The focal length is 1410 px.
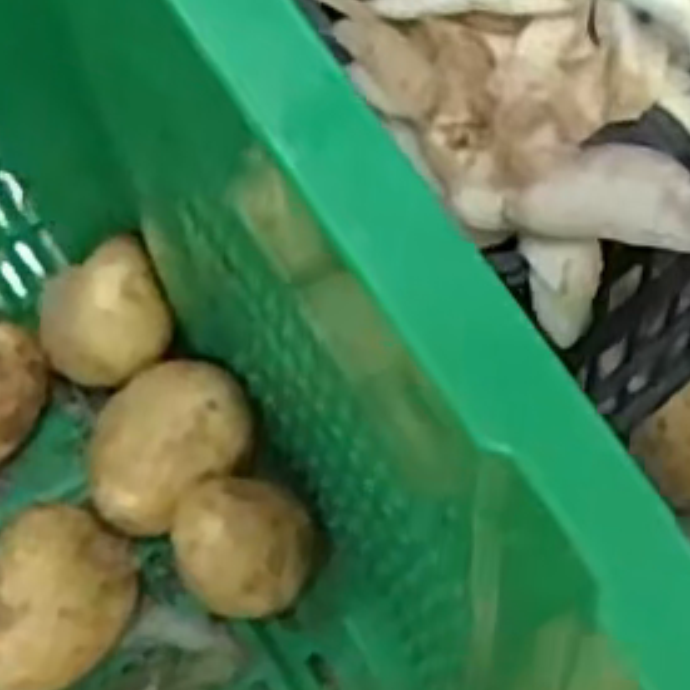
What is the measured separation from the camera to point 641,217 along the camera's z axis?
355mm

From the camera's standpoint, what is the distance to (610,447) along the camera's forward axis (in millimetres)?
268

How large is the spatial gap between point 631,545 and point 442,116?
146 mm

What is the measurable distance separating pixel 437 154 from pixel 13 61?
196mm

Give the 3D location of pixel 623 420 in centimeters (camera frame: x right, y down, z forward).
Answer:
(12.2, 3.3, 60.9)

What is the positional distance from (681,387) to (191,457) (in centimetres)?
21.4

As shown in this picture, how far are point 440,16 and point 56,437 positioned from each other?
13.01 inches

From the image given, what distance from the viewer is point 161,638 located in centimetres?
61.1

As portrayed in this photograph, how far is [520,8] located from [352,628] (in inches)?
11.82

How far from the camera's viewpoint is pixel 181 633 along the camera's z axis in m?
0.611

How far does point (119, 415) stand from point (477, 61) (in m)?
0.270

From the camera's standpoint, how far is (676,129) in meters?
0.377

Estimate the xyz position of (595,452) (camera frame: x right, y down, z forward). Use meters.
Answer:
(0.048, 0.021, 0.268)

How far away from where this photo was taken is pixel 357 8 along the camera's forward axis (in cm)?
40.4

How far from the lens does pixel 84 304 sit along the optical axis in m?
0.610

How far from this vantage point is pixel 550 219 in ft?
1.165

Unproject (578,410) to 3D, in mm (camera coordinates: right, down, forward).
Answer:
(46, 13, 272)

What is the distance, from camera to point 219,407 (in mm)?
591
